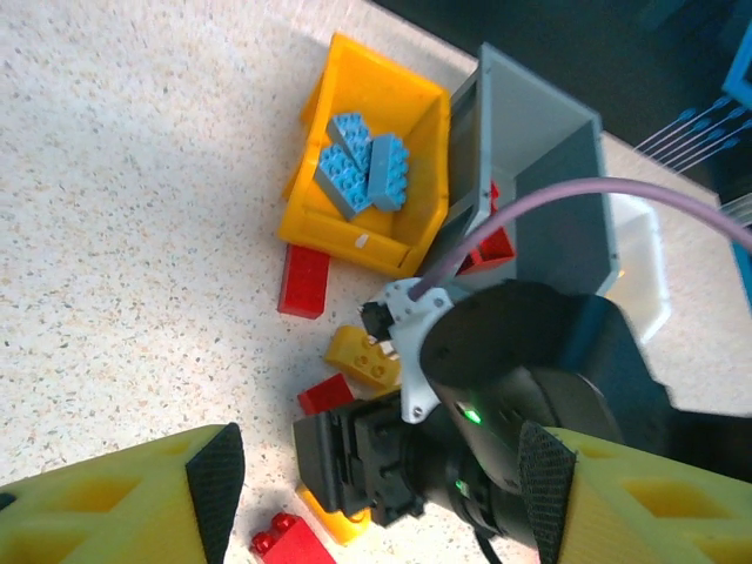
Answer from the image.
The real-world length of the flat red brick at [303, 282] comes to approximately 2.1 inches.
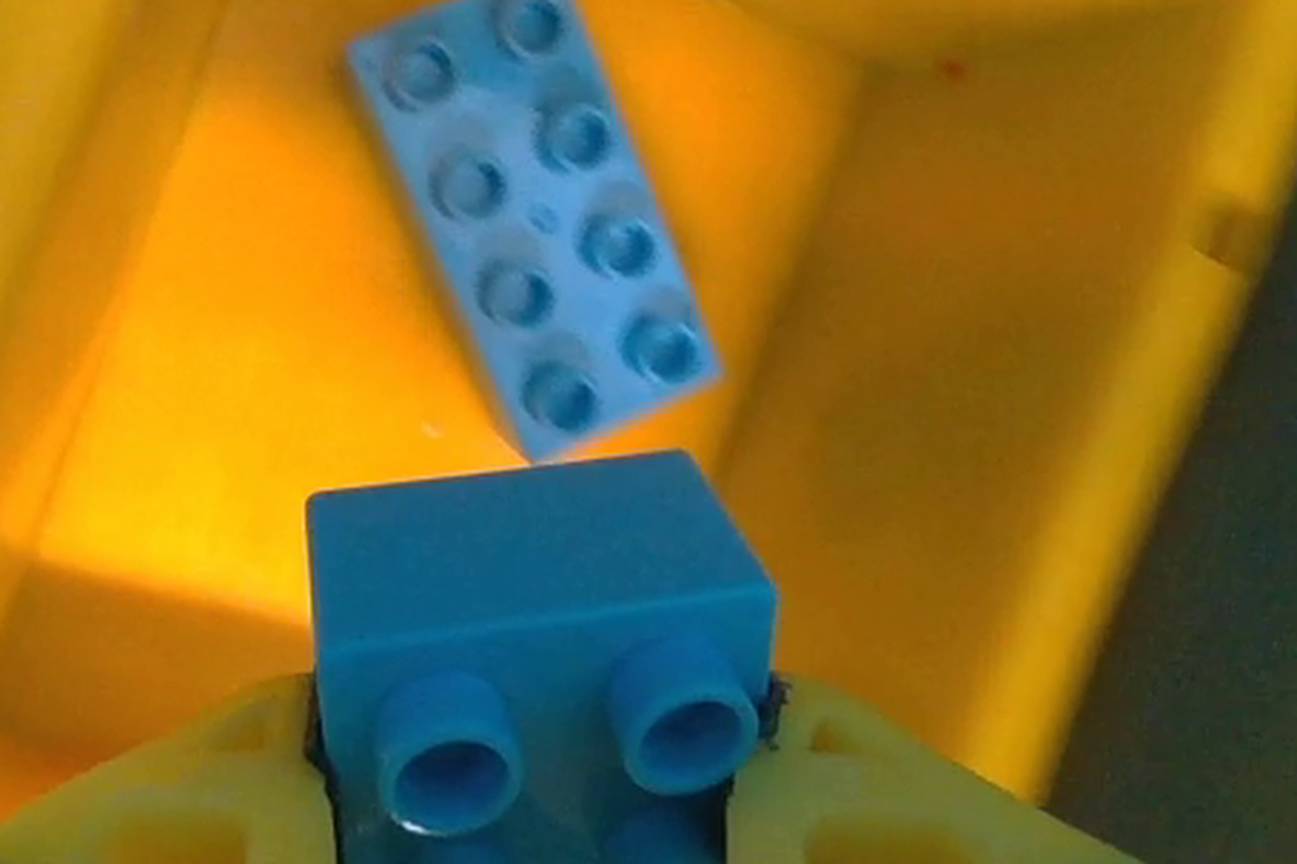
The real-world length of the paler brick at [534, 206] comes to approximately 2.5 inches.
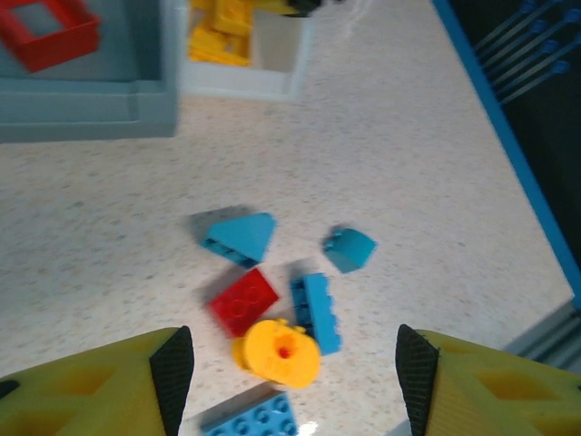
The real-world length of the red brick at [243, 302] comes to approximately 1.9 inches.
